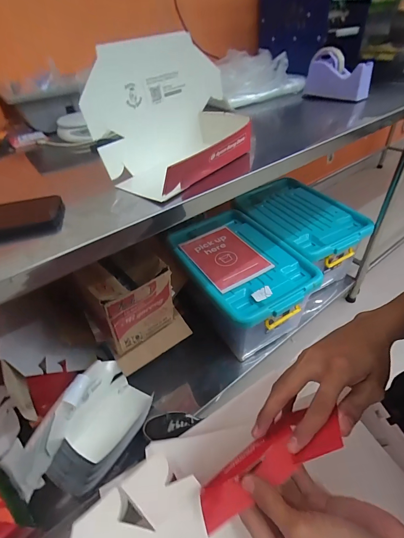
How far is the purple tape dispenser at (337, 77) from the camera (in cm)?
74.3
